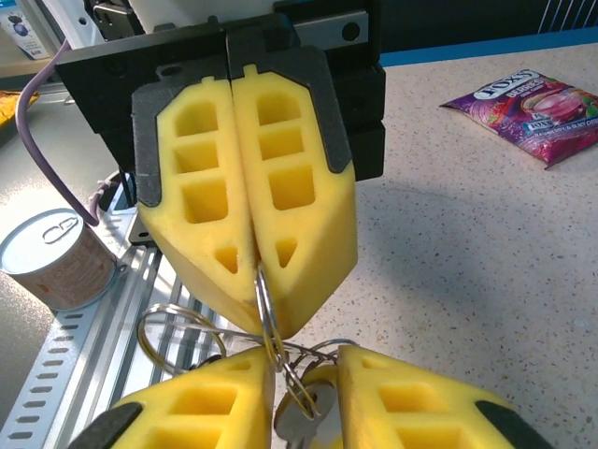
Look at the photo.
[INFO] the tin can seen at (56, 257) camera range (mm): 299
[INFO] point-to-point distance pixel (360, 211)–the tin can seen at (56, 257) (mm): 281
[INFO] pixel (360, 211) farther than pixel (217, 112) by (mm): 291
[INFO] pixel (226, 85) vs pixel (404, 176) farther: pixel (404, 176)
[INFO] pixel (242, 265) camera range (mm): 77
[INFO] depth of pixel (521, 267) (mm): 318
[INFO] depth at pixel (575, 418) (mm): 239
